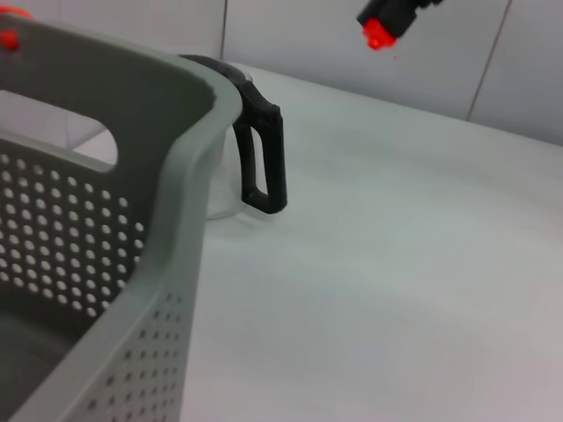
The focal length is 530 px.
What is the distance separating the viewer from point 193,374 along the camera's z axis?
323mm

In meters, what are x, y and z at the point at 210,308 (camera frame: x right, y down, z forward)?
(-0.045, 0.065, 0.372)

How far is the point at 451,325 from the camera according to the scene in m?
0.394

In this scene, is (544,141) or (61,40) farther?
(544,141)

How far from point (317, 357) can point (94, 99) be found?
0.210m

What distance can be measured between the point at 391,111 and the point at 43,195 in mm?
556

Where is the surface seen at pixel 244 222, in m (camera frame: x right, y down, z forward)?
(-0.027, 0.008, 0.463)

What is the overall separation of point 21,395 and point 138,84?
185 millimetres

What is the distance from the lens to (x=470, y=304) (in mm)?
418

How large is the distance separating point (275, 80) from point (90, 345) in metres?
0.681

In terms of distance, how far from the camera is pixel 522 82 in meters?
0.727

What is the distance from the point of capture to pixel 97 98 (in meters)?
0.239

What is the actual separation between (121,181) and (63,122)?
0.960ft

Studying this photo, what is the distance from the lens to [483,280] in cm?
44.6

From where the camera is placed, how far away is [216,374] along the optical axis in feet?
1.069

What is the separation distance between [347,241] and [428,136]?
11.25 inches

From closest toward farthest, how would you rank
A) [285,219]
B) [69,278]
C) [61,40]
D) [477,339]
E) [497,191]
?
[61,40] < [69,278] < [477,339] < [285,219] < [497,191]

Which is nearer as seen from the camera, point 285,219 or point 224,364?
point 224,364

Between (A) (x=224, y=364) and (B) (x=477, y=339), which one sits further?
(B) (x=477, y=339)

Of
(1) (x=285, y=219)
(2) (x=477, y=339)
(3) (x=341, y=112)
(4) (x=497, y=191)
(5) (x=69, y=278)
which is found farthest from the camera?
(3) (x=341, y=112)

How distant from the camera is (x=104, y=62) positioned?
0.752 ft

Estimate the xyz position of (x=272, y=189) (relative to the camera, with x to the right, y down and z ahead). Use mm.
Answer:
(-3, -20, 438)

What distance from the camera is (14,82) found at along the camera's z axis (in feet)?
0.822
